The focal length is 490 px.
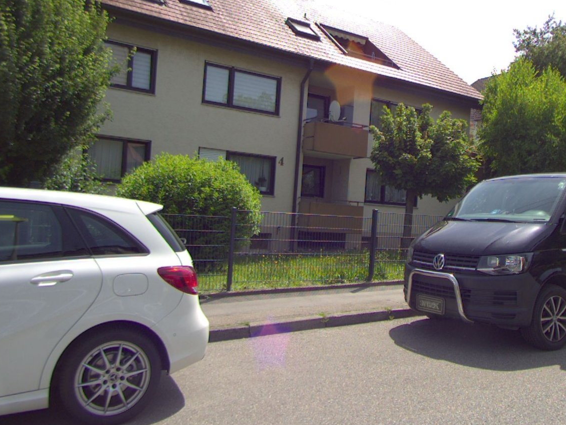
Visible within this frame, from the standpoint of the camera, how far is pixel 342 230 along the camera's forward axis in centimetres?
1727

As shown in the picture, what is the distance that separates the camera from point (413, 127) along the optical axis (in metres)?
13.2

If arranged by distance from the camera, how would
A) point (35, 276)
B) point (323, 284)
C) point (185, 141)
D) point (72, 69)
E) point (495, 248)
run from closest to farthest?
1. point (35, 276)
2. point (495, 248)
3. point (323, 284)
4. point (72, 69)
5. point (185, 141)

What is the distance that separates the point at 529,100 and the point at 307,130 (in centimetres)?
862

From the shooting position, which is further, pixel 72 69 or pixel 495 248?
pixel 72 69

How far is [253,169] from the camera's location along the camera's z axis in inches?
670

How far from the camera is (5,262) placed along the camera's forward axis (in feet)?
10.7

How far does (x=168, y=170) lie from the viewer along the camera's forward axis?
10.7m

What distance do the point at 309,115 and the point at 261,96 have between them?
111 inches

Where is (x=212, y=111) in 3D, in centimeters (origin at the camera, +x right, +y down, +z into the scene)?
(-222, -309, 1590)

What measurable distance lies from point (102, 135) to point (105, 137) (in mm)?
119

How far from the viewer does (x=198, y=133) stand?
15739mm

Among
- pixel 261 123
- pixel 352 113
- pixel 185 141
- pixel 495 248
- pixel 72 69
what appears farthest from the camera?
pixel 352 113

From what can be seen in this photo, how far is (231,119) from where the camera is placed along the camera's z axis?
16157 millimetres

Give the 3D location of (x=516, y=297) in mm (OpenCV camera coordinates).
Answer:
(2366, 825, 4779)

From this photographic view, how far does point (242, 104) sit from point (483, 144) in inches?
421

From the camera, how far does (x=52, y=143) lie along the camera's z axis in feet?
25.6

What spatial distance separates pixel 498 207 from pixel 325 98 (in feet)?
42.7

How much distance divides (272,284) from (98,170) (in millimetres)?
8924

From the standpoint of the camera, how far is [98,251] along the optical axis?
11.4 ft

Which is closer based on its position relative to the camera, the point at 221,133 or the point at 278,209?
the point at 221,133

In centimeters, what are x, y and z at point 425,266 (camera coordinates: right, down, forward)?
(166, 60, 561)
